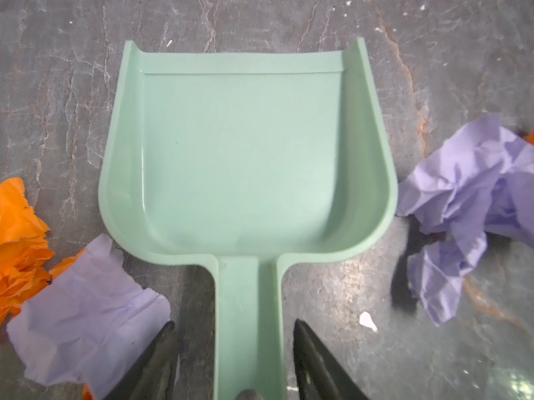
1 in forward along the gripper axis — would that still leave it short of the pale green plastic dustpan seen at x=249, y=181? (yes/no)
yes
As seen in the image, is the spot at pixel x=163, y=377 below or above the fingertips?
below
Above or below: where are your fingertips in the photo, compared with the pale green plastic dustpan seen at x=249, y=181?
below
